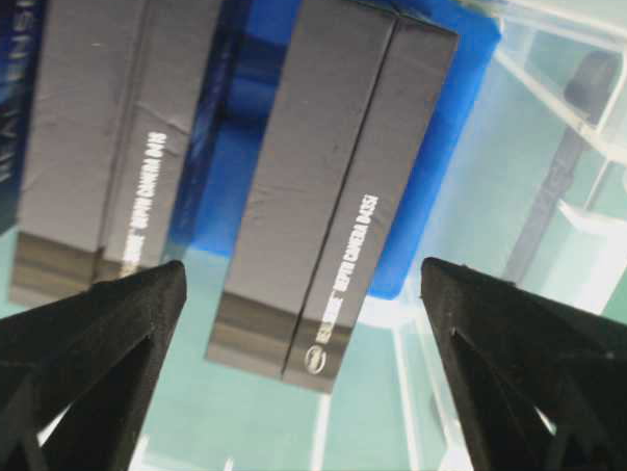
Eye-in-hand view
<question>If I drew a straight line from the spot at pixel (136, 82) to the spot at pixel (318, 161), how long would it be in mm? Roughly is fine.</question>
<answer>68 millimeters</answer>
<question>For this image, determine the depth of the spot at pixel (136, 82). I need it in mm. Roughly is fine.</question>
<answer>230 millimeters</answer>
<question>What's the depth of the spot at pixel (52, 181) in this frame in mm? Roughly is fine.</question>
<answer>246 millimeters</answer>
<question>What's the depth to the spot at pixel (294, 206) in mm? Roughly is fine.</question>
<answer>241 millimeters</answer>
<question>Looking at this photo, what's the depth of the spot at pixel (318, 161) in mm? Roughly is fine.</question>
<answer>234 millimeters</answer>
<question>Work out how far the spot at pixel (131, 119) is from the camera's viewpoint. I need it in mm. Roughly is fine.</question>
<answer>235 millimeters</answer>
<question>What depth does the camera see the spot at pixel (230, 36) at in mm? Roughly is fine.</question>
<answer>268 millimeters</answer>
